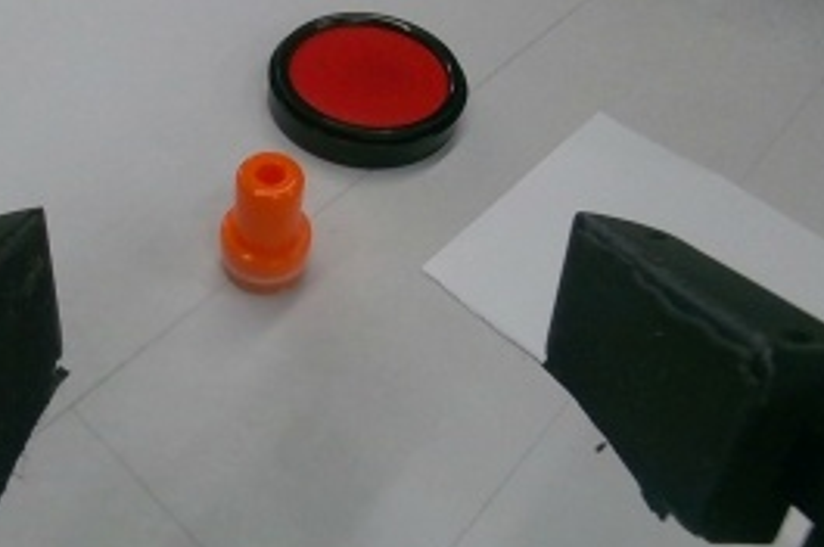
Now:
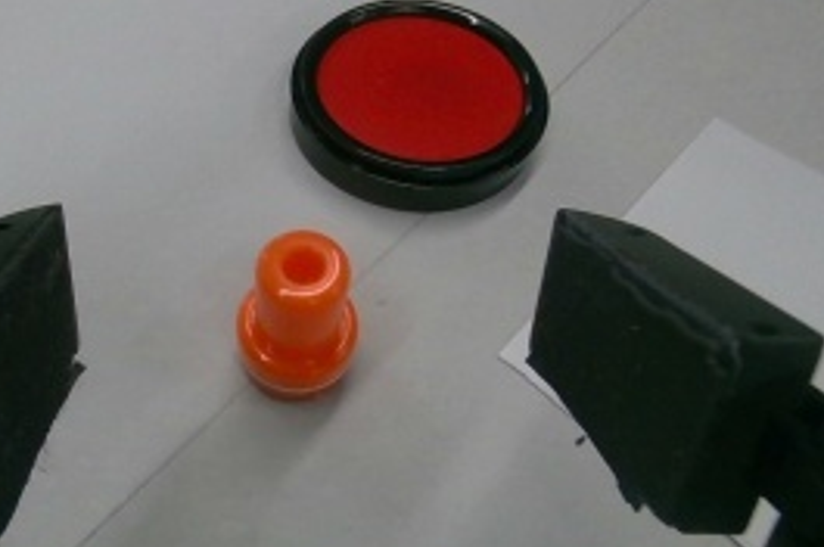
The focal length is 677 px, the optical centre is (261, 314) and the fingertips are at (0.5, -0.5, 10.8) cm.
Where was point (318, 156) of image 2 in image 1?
[288, 124]
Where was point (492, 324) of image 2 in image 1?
[417, 247]
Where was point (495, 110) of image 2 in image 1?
[427, 91]
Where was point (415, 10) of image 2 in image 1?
[364, 21]
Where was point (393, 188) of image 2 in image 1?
[346, 147]
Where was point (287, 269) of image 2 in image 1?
[259, 176]
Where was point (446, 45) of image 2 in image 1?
[389, 46]
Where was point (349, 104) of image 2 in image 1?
[314, 86]
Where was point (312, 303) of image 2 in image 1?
[276, 199]
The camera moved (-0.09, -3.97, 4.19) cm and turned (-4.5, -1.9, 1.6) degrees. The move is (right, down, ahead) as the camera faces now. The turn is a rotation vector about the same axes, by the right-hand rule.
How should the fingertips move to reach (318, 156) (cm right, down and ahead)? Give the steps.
In image 1: (288, 124)
Lens distortion: small
Corrected for the turn = (288, 124) rotated by (4.5, 1.9, -1.6) degrees = (305, 64)
Disparity in y = 64 - 156 = -92 px
Pixels from centre = 64 - 314 = -250 px
Depth = (focal length × move down - pixels from centre × move ahead) / disparity = (677 × (-3.97) - (-250) × 4.19) / (-92) = (-2687.69 - (-1047.5)) / (-92) = -1640.19 / (-92) = 17.8 cm
Right of the camera = (x - centre x) × depth / focal length = (318 - 261) × 17.8 / 677 = 1.5 cm
Down from the camera = (y - centre y) × depth / focal length = (156 - 314) × 17.8 / 677 = -4.2 cm
Offset = (right, down, depth) - fingertips = (1.5, -4.2, 17.8) - (0.5, -0.5, 10.8) = (1.0, -3.7, 7.0) cm
Is that point where the fingertips would close? no
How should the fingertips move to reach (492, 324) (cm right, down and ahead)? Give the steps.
In image 1: (417, 247)
Lens distortion: small
Corrected for the turn = (417, 247) rotated by (4.5, 1.9, -1.6) degrees = (440, 187)
Disparity in y = 187 - 324 = -137 px
Pixels from centre = 187 - 314 = -127 px
Depth = (focal length × move down - pixels from centre × move ahead) / disparity = (677 × (-3.97) - (-127) × 4.19) / (-137) = (-2687.69 - (-532.13)) / (-137) = -2155.56 / (-137) = 15.7 cm
Right of the camera = (x - centre x) × depth / focal length = (492 - 261) × 15.7 / 677 = 5.4 cm
Down from the camera = (y - centre y) × depth / focal length = (324 - 314) × 15.7 / 677 = 0.2 cm
Offset = (right, down, depth) - fingertips = (5.4, 0.2, 15.7) - (0.5, -0.5, 10.8) = (4.9, 0.7, 4.9) cm
Is that point where the fingertips would close? no
